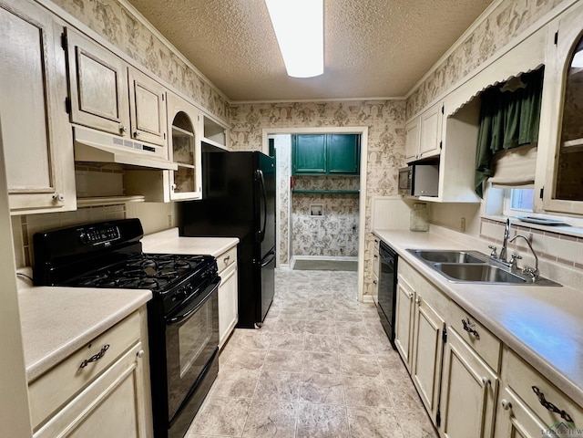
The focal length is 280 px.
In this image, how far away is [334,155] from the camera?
500 centimetres

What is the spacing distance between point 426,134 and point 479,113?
456 millimetres

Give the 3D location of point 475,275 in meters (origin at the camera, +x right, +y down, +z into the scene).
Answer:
(1.26, 0.38, 1.94)

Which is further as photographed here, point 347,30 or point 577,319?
point 347,30

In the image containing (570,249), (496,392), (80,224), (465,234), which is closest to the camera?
(496,392)

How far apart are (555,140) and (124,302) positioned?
6.09 feet

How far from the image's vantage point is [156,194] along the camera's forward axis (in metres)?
1.98

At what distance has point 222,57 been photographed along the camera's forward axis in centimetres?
233

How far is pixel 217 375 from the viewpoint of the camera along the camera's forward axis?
2.11 metres

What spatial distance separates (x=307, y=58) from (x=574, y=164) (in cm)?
176

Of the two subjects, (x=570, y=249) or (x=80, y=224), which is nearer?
(x=570, y=249)

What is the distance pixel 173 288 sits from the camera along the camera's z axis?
1431 mm

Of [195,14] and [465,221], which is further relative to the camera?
[465,221]

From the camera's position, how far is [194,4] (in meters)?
1.66

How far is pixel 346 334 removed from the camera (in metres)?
2.75

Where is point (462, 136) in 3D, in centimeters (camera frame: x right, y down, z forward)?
(136, -66, 226)

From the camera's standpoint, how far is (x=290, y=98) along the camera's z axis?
3.35 m

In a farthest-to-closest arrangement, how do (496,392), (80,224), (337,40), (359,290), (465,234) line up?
(359,290)
(465,234)
(337,40)
(80,224)
(496,392)

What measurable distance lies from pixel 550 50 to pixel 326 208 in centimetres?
438

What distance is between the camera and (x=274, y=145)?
16.2 ft

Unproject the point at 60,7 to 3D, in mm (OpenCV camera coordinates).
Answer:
(-984, -898, 1209)

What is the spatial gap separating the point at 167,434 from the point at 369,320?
2.20 metres

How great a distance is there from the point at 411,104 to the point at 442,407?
9.38ft
